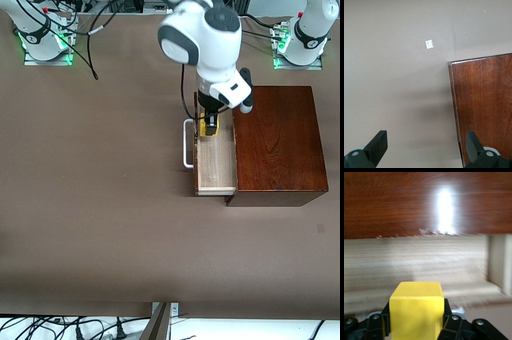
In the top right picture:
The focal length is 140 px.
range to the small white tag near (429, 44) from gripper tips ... 0.41 m
